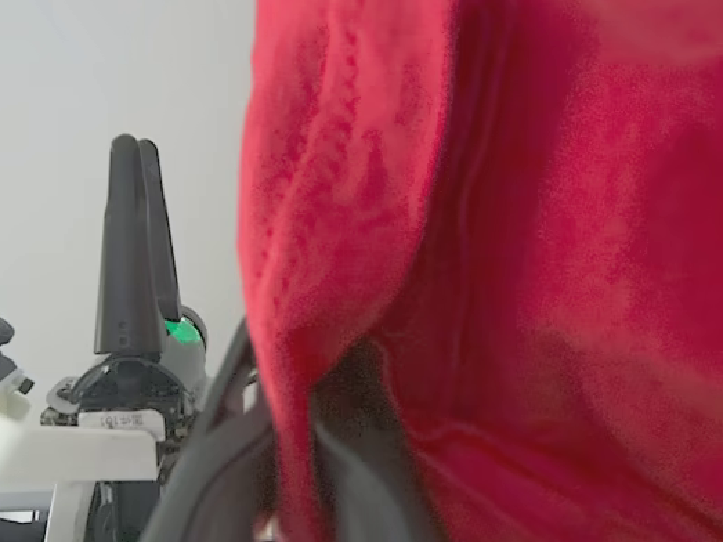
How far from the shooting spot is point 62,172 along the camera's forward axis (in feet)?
2.152

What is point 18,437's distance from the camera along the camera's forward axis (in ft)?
0.758

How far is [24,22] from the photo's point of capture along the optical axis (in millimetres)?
617

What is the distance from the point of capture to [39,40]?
2.042 ft

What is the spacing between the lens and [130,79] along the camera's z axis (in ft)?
2.119

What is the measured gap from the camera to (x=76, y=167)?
0.660 m

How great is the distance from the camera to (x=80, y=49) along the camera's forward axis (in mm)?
631
